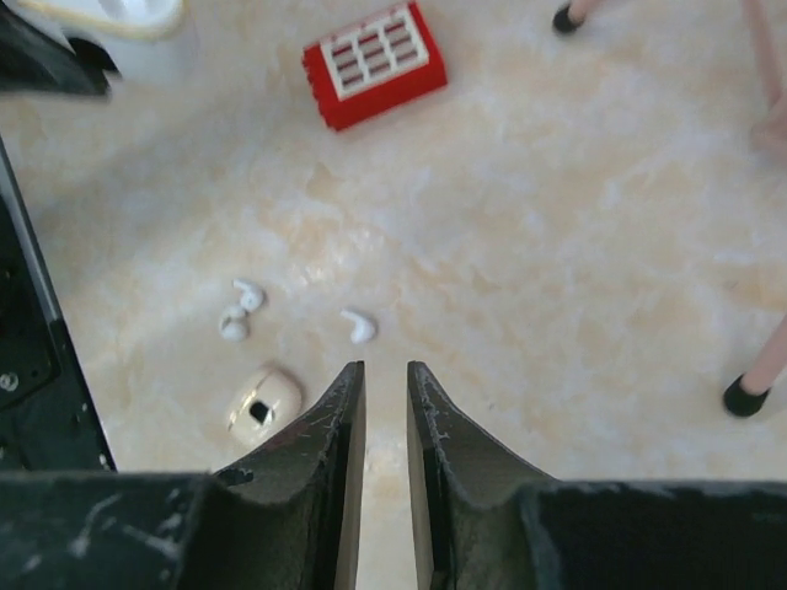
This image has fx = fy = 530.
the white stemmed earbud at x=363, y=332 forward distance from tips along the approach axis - 14.3 cm
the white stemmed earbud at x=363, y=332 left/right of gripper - Left
